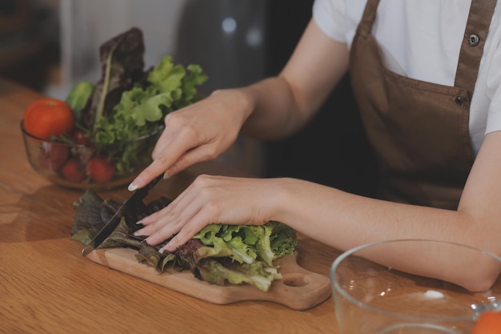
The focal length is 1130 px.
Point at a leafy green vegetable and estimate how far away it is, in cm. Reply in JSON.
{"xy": [202, 250], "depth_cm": 133.0}
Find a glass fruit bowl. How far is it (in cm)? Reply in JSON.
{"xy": [90, 160], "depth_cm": 156.2}
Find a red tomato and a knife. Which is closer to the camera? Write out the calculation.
Red tomato: pixel (48, 118), depth ≈ 159.4 cm
Knife: pixel (118, 215), depth ≈ 141.1 cm
Depths: 141.1 < 159.4
Closer: knife
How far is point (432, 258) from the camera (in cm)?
126.8
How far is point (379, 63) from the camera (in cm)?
163.5
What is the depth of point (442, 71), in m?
1.55
